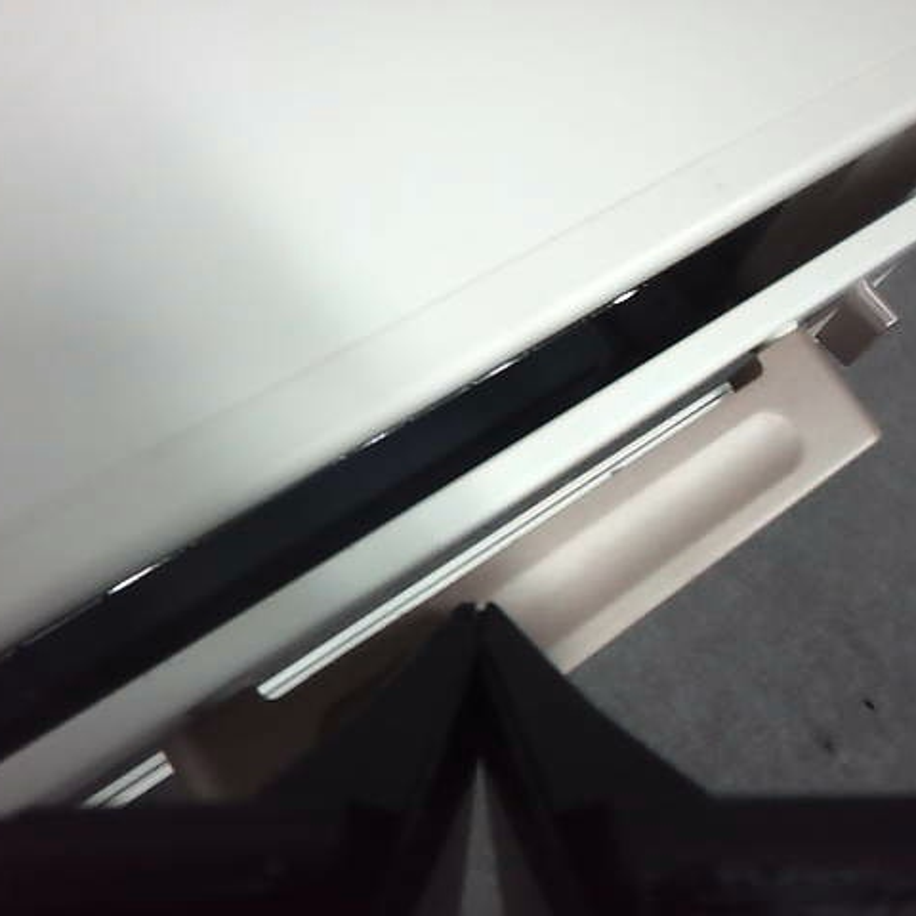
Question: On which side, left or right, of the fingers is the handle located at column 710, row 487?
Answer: Right.

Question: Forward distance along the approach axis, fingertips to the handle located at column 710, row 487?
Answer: 23 mm.

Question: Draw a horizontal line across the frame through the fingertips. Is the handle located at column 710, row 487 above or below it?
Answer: Above.

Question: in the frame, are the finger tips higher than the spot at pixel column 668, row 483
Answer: No.

